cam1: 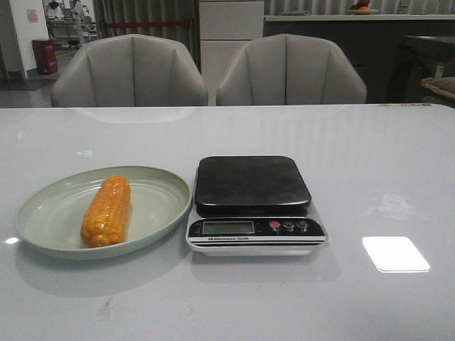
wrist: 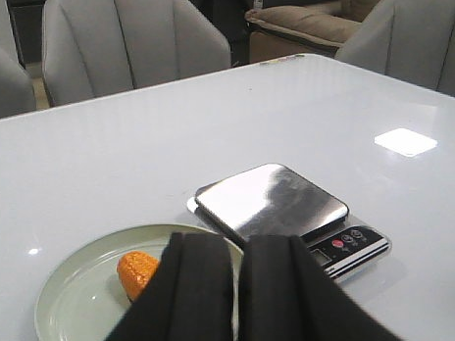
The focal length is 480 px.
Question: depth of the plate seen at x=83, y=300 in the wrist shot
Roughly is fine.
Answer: 455 millimeters

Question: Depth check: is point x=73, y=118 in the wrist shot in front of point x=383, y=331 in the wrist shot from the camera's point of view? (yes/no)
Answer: No

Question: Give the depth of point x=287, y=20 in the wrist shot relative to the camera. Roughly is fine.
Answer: 1883 millimeters

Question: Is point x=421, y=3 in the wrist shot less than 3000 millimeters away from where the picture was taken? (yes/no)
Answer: Yes

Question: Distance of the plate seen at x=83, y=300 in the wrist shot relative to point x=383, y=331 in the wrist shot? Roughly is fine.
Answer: 421 millimeters

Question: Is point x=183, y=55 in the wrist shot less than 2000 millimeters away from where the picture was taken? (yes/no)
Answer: Yes

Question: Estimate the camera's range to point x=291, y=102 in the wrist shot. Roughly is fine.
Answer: 910 millimeters

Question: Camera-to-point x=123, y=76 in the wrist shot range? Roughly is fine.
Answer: 1250 millimeters

